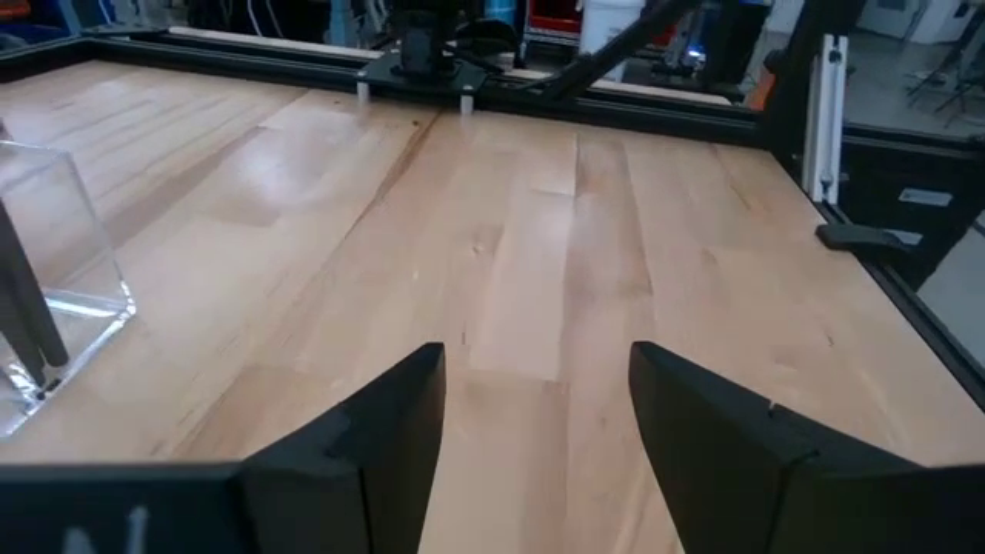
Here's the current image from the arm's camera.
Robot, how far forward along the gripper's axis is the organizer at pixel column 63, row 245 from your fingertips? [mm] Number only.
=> 162
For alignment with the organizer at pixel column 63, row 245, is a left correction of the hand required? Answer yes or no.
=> yes
